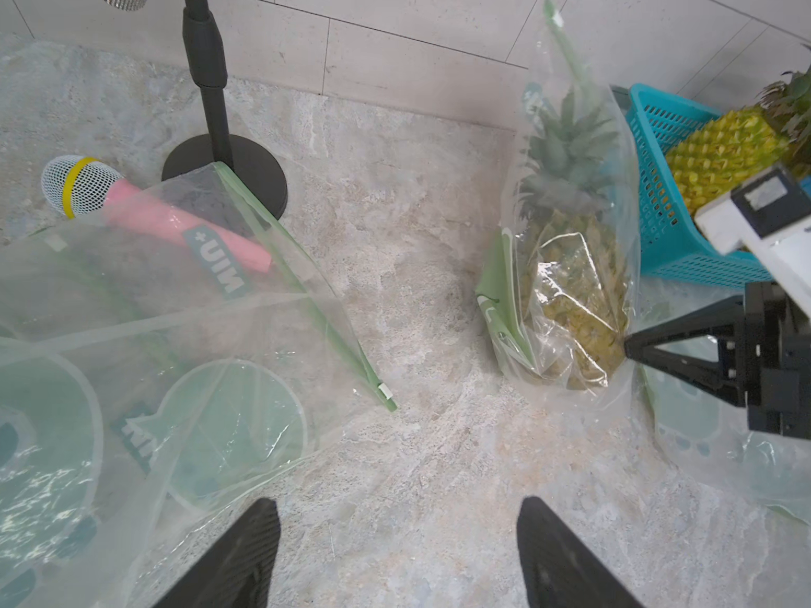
If I poke the right side of the bagged pineapple, as seen in the image, does it move closer to the green zip strip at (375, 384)?
Answer:
Yes.
If a plan requires the bagged pineapple to be left of the gripper in the camera view, is that requirement met?
Answer:
No.
